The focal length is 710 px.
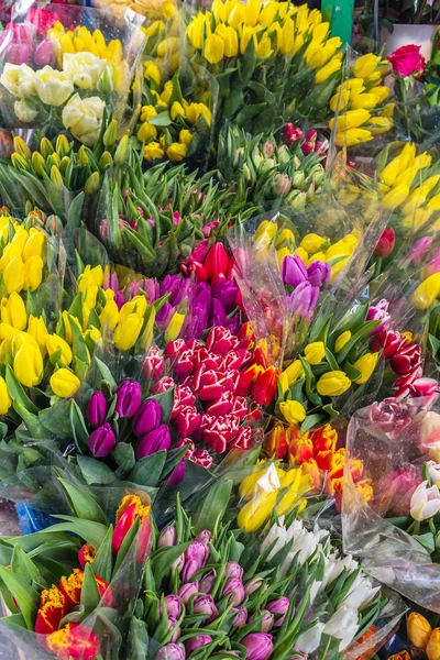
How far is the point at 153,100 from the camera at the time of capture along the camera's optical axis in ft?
5.08

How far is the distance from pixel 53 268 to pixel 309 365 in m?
0.38

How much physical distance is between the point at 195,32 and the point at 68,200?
1.85ft

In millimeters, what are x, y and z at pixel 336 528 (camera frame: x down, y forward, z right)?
(250, 896, 146)

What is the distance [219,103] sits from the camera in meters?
1.59

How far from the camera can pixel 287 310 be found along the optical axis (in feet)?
3.37

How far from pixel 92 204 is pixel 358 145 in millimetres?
615

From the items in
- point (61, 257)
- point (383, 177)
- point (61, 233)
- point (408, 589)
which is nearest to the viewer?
point (408, 589)

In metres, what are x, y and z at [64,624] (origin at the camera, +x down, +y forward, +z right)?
(0.26, 0.63, -0.14)

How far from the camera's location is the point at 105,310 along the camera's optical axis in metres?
0.89

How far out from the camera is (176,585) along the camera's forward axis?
674mm

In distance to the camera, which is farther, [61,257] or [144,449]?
[61,257]

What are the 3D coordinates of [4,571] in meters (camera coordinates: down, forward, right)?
(0.21, 0.63, -0.19)

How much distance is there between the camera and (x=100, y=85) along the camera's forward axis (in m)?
1.34

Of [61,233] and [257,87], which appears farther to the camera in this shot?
[257,87]

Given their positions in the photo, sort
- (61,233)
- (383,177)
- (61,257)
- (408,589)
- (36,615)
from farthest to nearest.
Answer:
1. (383,177)
2. (61,233)
3. (61,257)
4. (408,589)
5. (36,615)

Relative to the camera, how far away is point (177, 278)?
3.56ft

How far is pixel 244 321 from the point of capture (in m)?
1.11

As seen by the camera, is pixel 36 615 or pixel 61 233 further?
pixel 61 233

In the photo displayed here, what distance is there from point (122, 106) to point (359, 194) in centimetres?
49

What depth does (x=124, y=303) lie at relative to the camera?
39.4 inches

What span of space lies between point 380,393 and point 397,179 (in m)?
0.49

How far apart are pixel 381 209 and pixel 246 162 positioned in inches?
13.7
